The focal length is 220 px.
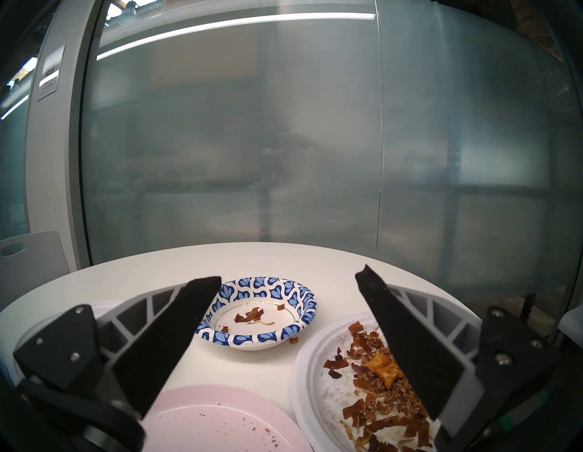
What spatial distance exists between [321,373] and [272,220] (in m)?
0.67

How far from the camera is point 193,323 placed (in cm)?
8.4

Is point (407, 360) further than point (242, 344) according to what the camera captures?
No

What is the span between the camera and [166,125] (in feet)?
2.78

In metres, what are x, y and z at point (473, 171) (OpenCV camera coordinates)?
(0.711, -0.190, 0.756)

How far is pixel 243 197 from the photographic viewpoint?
865 mm

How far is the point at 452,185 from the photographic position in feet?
2.54

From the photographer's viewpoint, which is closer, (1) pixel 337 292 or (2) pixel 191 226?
(1) pixel 337 292

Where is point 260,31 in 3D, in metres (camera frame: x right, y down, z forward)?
(-0.108, -0.719, 0.749)

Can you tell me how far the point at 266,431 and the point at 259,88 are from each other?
36.43 inches

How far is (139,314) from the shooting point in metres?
0.07

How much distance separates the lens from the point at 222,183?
864 mm

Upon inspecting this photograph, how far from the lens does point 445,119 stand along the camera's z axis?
2.410ft

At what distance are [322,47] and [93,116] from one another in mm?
1063

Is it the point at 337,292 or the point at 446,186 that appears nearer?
the point at 337,292

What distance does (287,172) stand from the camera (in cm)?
83.1

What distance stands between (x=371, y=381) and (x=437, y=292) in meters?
0.29

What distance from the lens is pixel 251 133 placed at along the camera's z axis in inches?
32.25

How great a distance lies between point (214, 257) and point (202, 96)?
2.060 feet

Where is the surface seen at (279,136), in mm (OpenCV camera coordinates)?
(-33, -314, 810)

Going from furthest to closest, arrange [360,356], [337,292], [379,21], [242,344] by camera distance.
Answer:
[379,21], [337,292], [360,356], [242,344]

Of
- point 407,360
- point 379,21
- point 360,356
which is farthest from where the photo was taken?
point 379,21

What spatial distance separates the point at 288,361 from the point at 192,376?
11.4 cm
